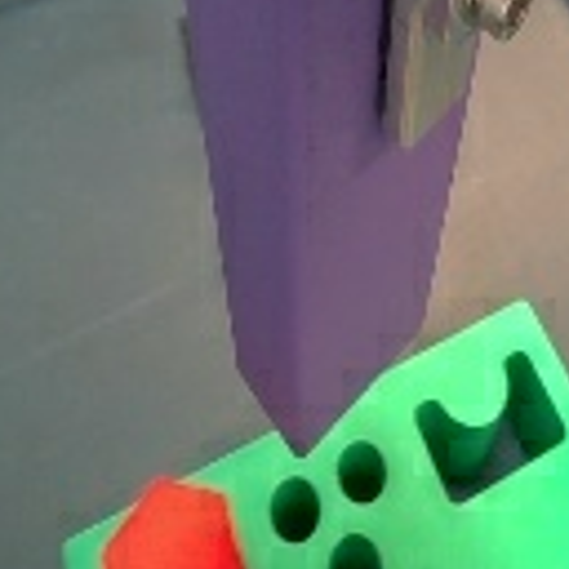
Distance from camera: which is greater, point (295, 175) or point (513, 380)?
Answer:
Point (513, 380)
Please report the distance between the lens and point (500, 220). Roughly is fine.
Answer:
17 inches
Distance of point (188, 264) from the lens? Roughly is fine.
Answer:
17 inches
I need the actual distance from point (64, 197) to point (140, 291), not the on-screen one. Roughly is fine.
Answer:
3 inches
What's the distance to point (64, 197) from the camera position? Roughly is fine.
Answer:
18 inches
